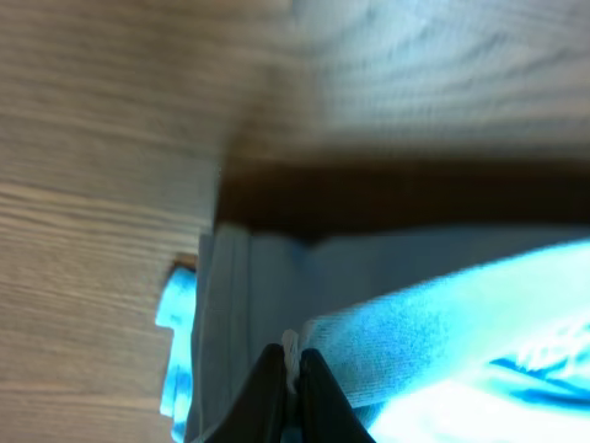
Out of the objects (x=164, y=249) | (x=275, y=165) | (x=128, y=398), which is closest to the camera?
(x=275, y=165)

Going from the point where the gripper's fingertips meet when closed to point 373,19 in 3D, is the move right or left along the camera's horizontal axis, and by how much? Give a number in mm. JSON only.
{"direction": "right", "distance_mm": 37}

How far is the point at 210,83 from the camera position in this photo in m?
0.195

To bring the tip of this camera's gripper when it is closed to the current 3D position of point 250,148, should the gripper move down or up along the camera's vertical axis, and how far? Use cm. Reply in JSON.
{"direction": "up", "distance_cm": 7.2}

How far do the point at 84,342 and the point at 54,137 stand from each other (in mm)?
146

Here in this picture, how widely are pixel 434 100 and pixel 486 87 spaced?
2.5 cm

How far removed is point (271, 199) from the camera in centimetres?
22.4

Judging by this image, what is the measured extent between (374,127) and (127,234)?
15.3 centimetres

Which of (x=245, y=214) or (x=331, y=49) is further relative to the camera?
(x=245, y=214)

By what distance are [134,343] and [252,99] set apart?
0.188m

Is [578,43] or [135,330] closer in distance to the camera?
[578,43]

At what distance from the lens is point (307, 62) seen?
19.1 centimetres

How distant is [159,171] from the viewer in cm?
21.7

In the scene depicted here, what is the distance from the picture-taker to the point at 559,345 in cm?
25.4

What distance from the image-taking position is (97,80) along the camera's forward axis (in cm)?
19.4

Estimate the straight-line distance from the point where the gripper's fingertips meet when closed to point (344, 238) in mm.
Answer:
146

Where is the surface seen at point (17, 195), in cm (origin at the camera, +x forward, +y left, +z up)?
(22.3, 15.7, 1.5)

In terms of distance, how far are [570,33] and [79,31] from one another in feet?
0.752

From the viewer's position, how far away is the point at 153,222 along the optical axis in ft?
0.757

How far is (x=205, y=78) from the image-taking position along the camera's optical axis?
7.64 inches

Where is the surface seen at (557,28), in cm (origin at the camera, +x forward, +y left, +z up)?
(18.4, -12.2, 8.9)

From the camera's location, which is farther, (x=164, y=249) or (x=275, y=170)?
(x=164, y=249)

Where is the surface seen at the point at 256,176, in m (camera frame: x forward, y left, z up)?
(0.218, 0.021, 0.024)

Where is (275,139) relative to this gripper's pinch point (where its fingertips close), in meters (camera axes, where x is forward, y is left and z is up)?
(0.113, 0.009, 0.076)

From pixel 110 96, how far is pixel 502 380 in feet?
0.957

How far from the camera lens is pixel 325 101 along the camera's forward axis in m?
0.199

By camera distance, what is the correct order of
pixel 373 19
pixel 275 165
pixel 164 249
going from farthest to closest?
pixel 164 249, pixel 275 165, pixel 373 19
